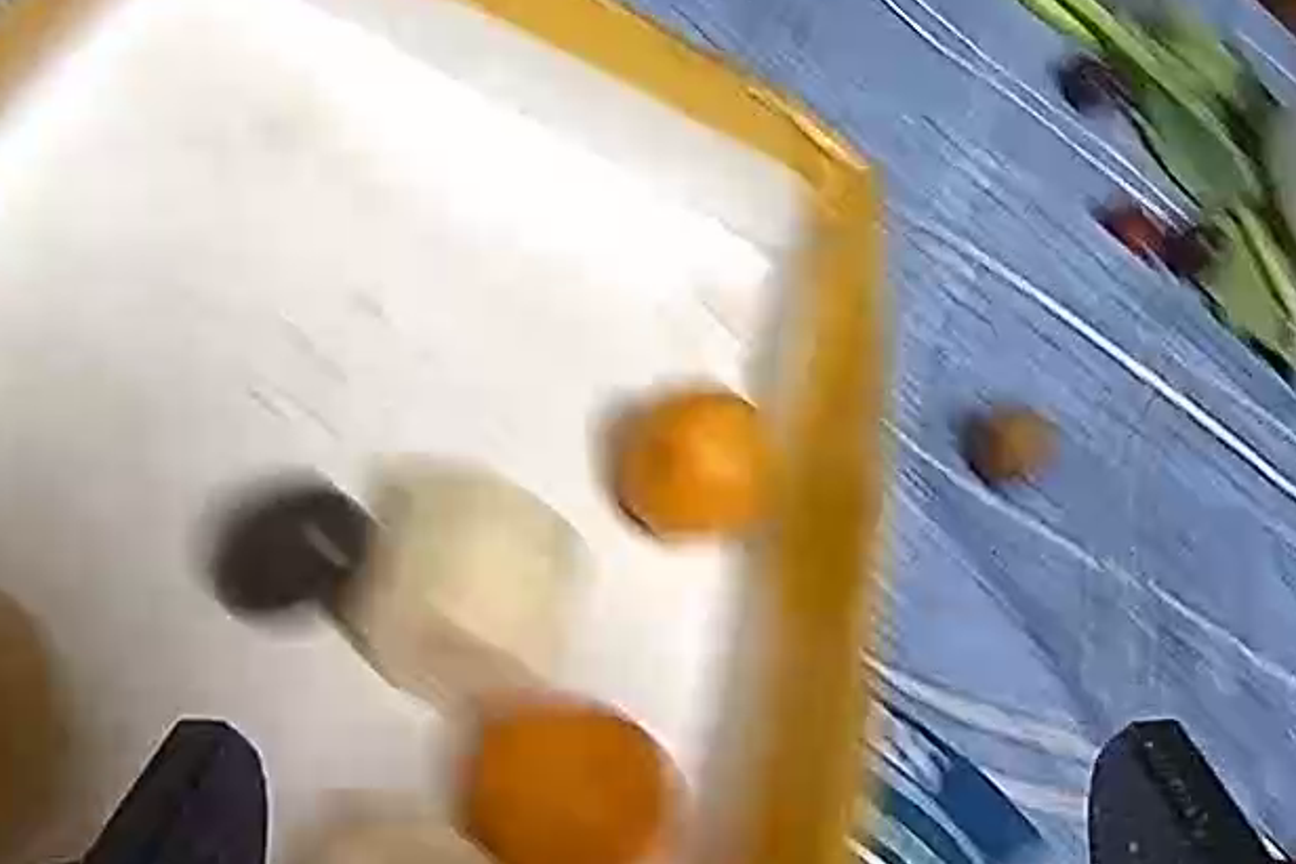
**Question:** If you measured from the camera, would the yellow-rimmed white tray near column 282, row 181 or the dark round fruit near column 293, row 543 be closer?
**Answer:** Comparing how far the yellow-rimmed white tray near column 282, row 181 and the dark round fruit near column 293, row 543 are from the camera, the nearer is the dark round fruit.

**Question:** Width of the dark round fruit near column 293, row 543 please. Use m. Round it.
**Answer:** The width across the dark round fruit near column 293, row 543 works out to 0.03 meters.

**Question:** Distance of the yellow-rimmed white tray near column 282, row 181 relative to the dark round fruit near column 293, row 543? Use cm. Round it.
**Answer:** The distance of the dark round fruit near column 293, row 543 from the yellow-rimmed white tray near column 282, row 181 is about 10 centimeters.

